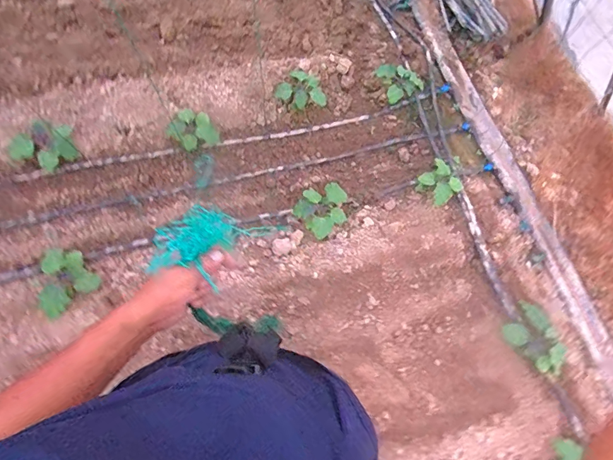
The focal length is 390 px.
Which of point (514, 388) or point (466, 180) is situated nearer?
point (514, 388)

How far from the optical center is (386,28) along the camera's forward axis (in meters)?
1.936

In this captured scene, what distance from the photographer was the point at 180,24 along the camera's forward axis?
1.931m

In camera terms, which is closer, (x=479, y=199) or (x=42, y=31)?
(x=479, y=199)

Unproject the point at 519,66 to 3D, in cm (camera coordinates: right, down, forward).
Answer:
(104.1, -79.7, 189.1)

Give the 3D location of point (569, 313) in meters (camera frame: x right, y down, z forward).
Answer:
(1.057, 0.333, 1.557)

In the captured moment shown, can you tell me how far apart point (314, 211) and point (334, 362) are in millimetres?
597

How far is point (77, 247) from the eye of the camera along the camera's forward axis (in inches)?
66.72

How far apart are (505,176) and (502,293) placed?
1.785 feet

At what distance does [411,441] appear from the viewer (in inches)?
54.00

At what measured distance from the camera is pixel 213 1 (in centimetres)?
197.9

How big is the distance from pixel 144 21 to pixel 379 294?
5.654 ft

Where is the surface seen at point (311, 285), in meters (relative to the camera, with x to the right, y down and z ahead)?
(0.022, 0.215, 1.528)

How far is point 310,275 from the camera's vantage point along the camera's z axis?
5.016ft

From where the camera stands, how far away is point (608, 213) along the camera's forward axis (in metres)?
1.620

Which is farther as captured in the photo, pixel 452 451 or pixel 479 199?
pixel 479 199

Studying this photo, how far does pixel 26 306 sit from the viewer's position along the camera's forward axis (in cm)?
150.6

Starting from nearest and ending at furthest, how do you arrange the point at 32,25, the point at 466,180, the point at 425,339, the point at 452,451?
the point at 452,451 → the point at 425,339 → the point at 466,180 → the point at 32,25

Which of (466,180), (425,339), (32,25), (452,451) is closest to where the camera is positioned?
(452,451)

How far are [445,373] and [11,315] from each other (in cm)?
166.0

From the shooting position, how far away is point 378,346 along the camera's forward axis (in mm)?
1507

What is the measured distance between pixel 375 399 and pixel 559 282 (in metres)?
0.901

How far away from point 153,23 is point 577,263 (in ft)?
7.406
